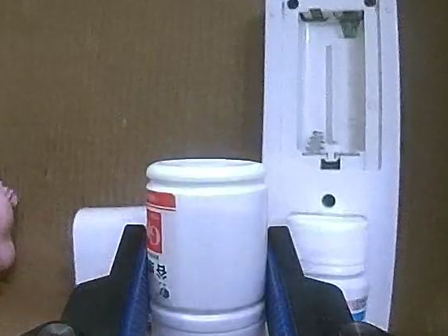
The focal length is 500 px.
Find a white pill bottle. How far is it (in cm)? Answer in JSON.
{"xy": [207, 259], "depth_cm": 9.7}
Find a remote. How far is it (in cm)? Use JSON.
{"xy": [331, 105], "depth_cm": 15.8}
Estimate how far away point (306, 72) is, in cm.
16.2
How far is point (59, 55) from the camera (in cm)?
21.7
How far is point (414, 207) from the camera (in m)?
0.15
